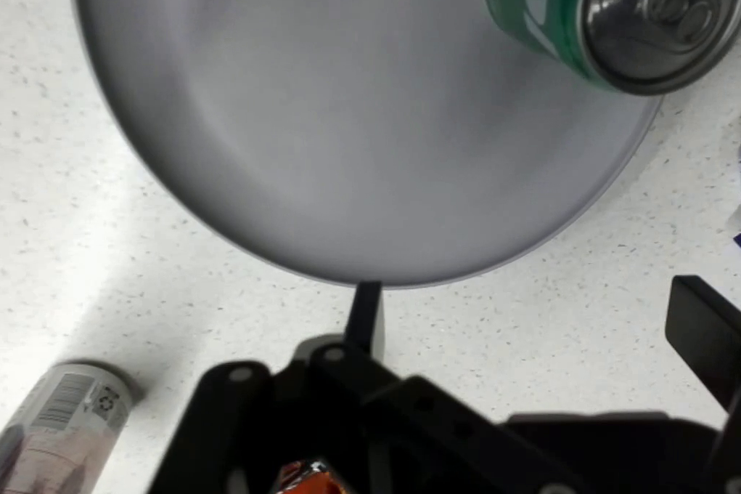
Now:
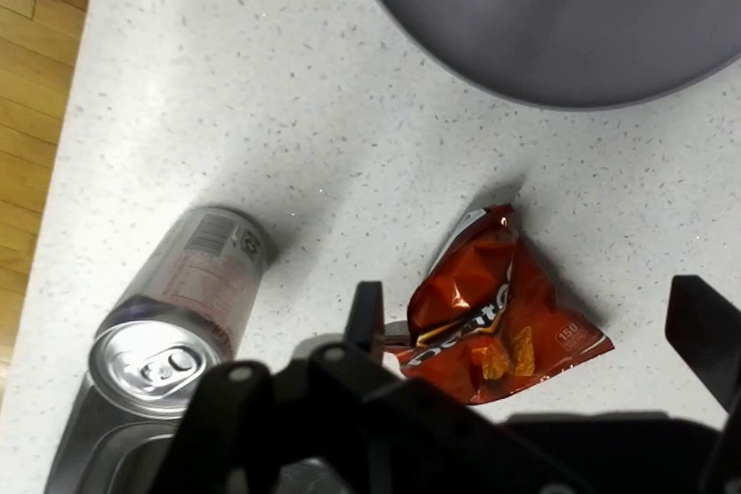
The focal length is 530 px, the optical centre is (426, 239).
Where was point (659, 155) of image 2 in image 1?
[491, 308]
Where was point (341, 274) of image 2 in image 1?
hidden
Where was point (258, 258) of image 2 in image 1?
[116, 411]
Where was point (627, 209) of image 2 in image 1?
[469, 349]
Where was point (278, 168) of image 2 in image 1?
[133, 328]
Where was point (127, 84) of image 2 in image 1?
out of view
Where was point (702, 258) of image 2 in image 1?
[549, 385]
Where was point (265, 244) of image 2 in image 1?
[128, 391]
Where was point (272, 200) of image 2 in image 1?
[132, 353]
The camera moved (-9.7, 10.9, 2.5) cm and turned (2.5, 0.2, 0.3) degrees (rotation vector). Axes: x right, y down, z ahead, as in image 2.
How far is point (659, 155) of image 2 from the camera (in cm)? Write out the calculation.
Same point in image 1: (491, 308)
Lens distortion: small
With the camera's turn undone = (491, 308) rotated by (-2.5, -0.2, -0.3) degrees = (490, 331)
Disparity in y = 331 - 155 = 176 px
Pixels from centre = 331 - 239 = 92 px
Depth = (focal length * move down - pixels from centre * move ahead) / disparity = (530 * 10.9 - 92 * 2.5) / 176 = (5777 - 230) / 176 = 5547 / 176 = 31.5 cm
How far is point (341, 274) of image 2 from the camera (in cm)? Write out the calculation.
Same point in image 1: hidden, so can't triangulate
Depth by eye ≈ 33.1 cm
